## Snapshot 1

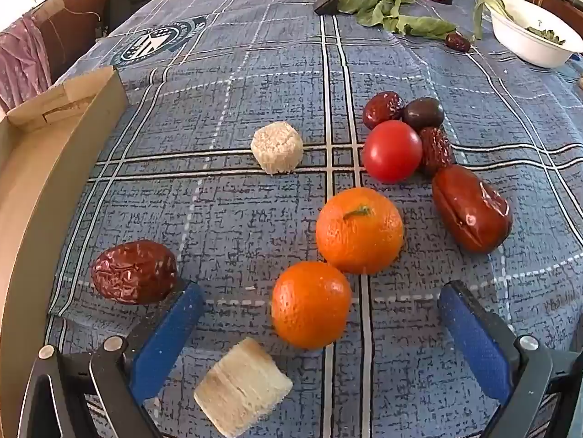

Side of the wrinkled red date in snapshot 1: left.
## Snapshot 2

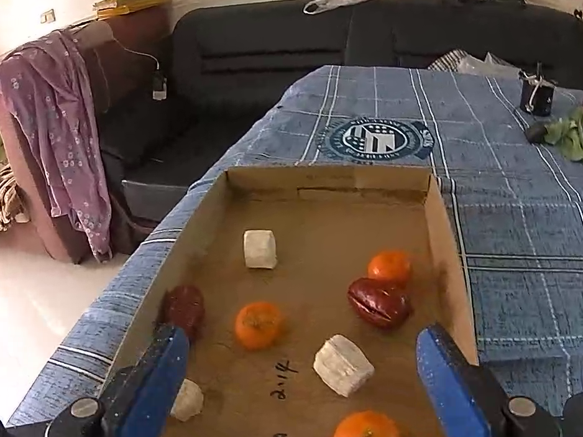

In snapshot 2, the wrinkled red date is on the right.
